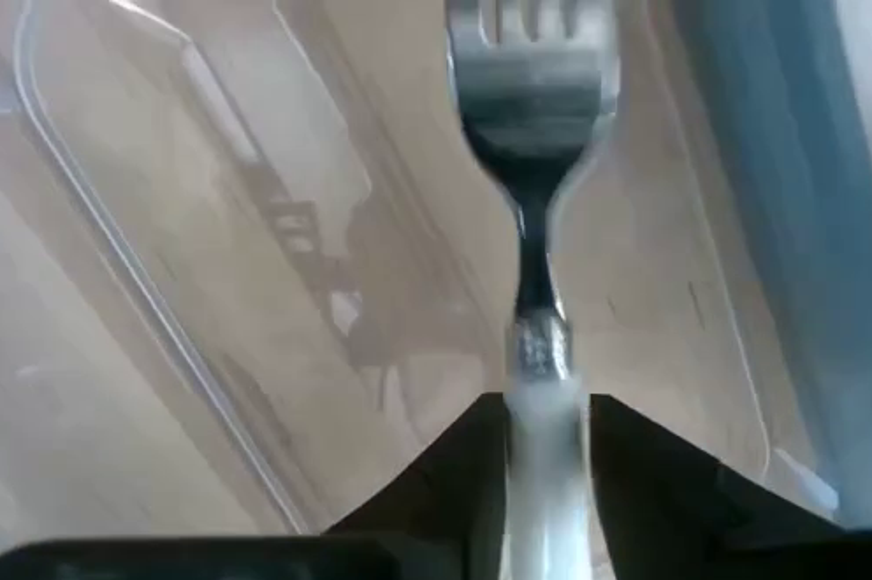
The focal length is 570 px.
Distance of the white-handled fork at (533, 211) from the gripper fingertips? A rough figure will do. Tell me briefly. The white-handled fork at (533, 211) is 4 cm away.
